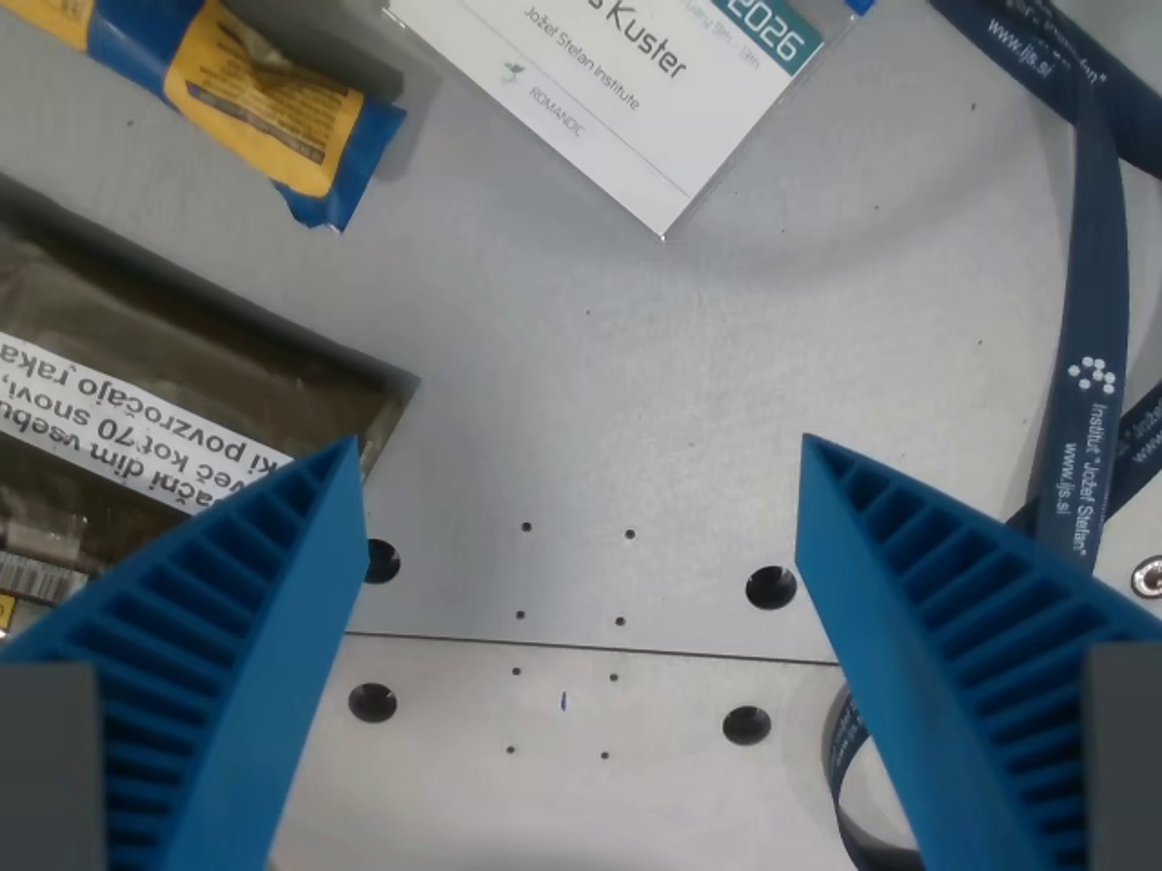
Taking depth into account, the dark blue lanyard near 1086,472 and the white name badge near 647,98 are 18.6 cm apart.
